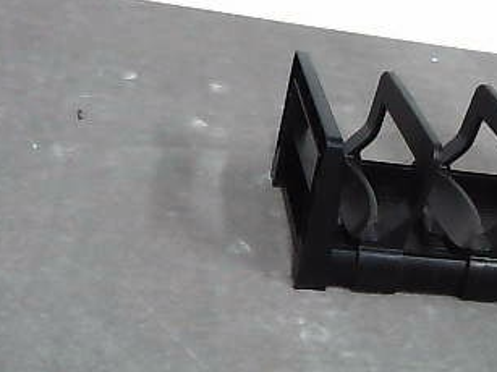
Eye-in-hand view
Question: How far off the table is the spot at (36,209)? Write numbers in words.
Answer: zero inches

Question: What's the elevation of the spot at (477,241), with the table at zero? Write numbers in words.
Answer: one inch

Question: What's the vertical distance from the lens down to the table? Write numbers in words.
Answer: eight inches

